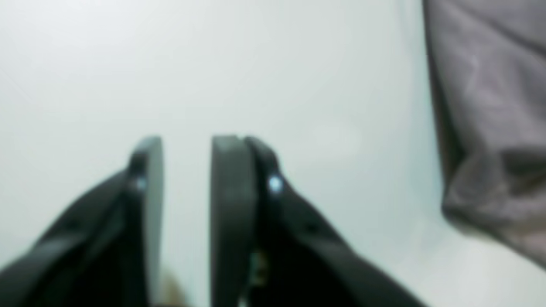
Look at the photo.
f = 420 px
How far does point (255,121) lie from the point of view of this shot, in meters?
Approx. 0.188 m.
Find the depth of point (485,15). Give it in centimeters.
Approx. 24.1 cm.
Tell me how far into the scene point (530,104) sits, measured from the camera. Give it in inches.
Approx. 9.4 in.
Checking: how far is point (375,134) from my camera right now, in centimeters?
Approx. 21.7 cm.
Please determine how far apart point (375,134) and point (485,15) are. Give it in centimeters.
Approx. 8.6 cm.
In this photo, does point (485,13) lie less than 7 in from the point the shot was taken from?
No.
